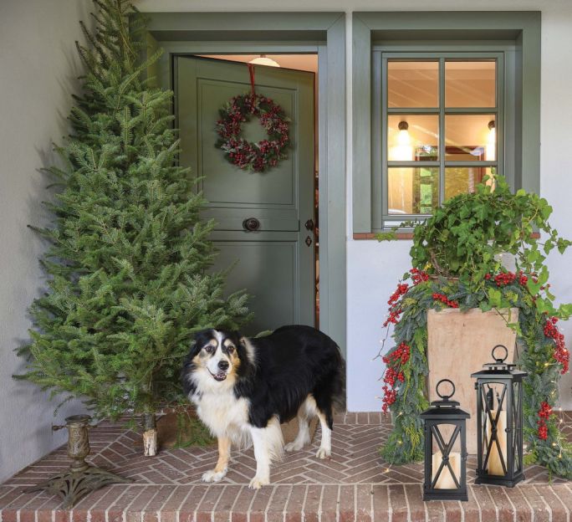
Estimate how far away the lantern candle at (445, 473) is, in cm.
216.0
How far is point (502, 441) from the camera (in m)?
2.25
